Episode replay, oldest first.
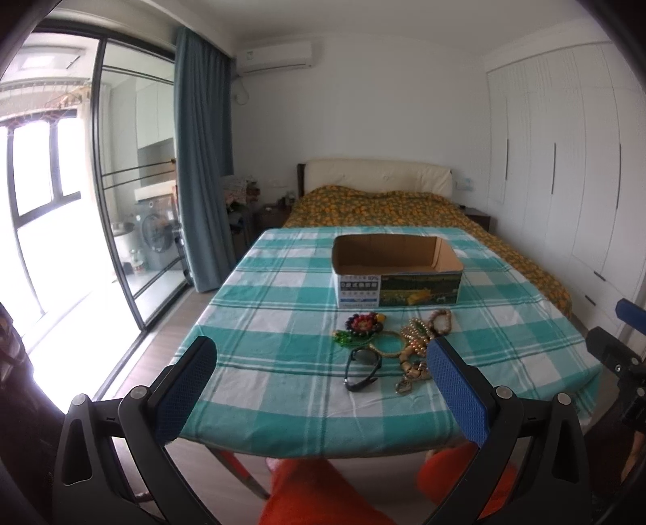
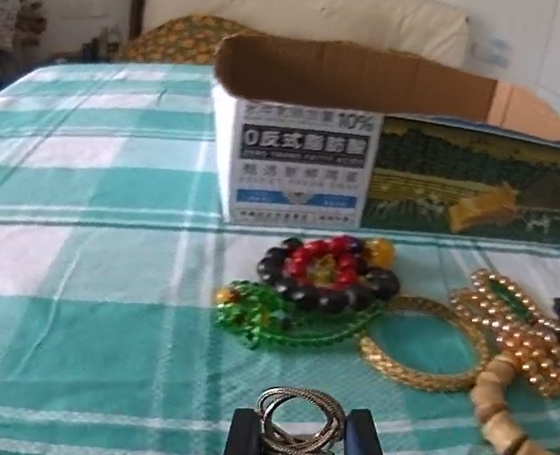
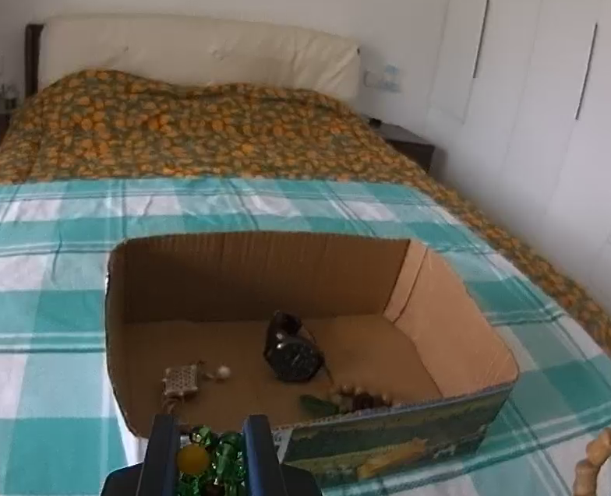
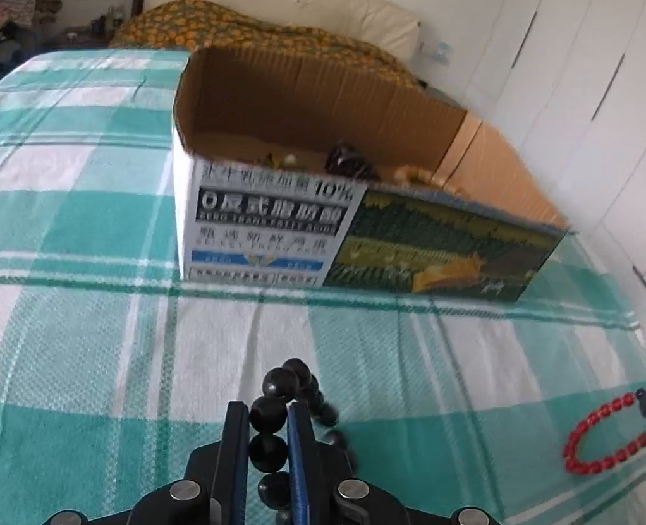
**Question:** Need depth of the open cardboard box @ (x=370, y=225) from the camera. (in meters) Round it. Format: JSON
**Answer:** {"result_m": 0.2}

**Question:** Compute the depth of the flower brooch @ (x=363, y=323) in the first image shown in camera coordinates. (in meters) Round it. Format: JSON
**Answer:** {"result_m": 0.5}

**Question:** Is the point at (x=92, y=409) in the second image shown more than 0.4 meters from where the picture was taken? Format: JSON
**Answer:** {"result": false}

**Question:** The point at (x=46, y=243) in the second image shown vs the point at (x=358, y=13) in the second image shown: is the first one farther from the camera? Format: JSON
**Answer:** {"result": false}

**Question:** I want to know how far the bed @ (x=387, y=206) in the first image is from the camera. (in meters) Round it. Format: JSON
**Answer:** {"result_m": 2.3}

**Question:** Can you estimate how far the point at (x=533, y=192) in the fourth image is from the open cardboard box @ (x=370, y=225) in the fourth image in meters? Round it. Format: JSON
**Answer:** {"result_m": 0.2}

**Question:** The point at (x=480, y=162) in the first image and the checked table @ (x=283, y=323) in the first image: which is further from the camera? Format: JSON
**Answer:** {"result": "point at (x=480, y=162) in the first image"}

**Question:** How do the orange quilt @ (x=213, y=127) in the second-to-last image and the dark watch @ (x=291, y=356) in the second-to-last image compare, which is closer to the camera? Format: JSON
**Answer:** {"result": "dark watch"}

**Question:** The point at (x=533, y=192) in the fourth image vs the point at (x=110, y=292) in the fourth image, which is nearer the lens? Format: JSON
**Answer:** {"result": "point at (x=110, y=292) in the fourth image"}

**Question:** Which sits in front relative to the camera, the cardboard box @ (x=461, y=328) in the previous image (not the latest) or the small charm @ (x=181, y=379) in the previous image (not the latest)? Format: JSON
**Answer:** {"result": "small charm"}

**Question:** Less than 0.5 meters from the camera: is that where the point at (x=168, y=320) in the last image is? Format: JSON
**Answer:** {"result": true}

